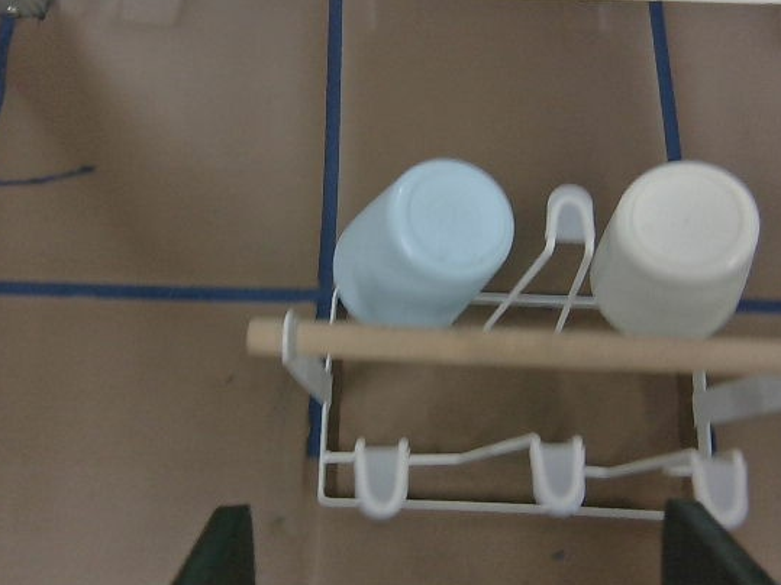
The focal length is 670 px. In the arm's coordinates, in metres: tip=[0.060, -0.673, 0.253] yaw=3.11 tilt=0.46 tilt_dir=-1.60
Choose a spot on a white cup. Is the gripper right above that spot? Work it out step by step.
White cup: pixel (677, 248)
Spot straight below the gripper: (429, 520)
Offset right in the image ≈ 0.110 m
Offset up in the image ≈ 0.112 m
Image right, in the arm's axes = (cos(yaw), sin(yaw)) = (cos(3.11), sin(3.11)) = (-1.000, 0.032)
Image up, in the arm's axes = (-sin(yaw), cos(yaw)) = (-0.032, -1.000)
Move = offset right × image right + offset up × image up = 0.110 × (-1.000, 0.032) + 0.112 × (-0.032, -1.000) = (-0.114, -0.108) m
Target = tip + move = (0.060, -0.673) + (-0.114, -0.108) = (-0.054, -0.781) m
Length of the move = √((-0.114)² + (-0.108)²) = 0.157 m
Lined up (within 0.02 m)? 0.157 ≥ 0.02, so no
